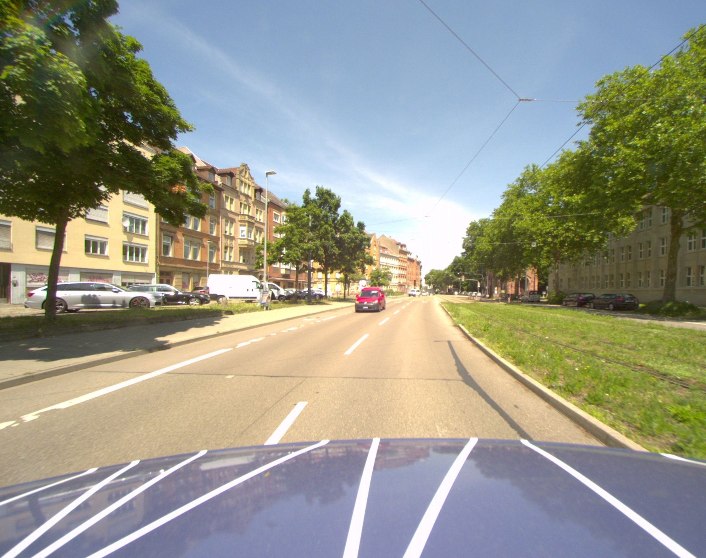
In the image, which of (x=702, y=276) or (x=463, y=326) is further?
(x=702, y=276)

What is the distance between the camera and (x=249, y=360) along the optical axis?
7.21 m

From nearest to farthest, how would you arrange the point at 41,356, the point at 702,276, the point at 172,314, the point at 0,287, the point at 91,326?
the point at 41,356 < the point at 91,326 < the point at 172,314 < the point at 0,287 < the point at 702,276

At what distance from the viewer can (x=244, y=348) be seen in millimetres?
8649

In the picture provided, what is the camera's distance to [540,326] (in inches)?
431

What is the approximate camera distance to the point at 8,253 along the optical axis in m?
21.0

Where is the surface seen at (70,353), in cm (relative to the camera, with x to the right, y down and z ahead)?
(-671, 180, 742)

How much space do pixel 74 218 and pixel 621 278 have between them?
5168cm

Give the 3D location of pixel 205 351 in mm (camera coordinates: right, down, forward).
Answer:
(-4162, 2081, 8564)

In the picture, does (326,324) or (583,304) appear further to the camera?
(583,304)

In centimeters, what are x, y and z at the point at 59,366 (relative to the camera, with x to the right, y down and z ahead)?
(-605, 184, 645)

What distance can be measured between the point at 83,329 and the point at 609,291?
5213 cm

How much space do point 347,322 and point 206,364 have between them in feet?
27.5

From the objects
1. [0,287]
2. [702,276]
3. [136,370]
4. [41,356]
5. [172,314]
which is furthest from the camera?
[702,276]

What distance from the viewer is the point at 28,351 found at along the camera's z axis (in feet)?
24.5

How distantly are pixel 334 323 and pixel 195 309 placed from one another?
8.09m

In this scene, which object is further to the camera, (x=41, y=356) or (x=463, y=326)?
(x=463, y=326)

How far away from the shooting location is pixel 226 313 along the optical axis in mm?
15369

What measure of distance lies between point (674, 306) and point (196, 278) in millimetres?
44021

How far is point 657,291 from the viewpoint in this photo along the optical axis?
2897 centimetres

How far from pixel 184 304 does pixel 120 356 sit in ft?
38.4

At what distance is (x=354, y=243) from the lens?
2901 cm

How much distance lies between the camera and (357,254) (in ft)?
119
